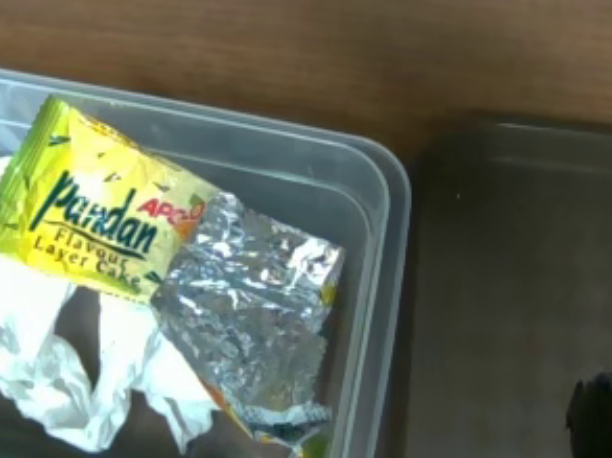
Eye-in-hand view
Q: narrower than 3 centimeters, the small yellow-green snack packet? Answer yes or no.
A: no
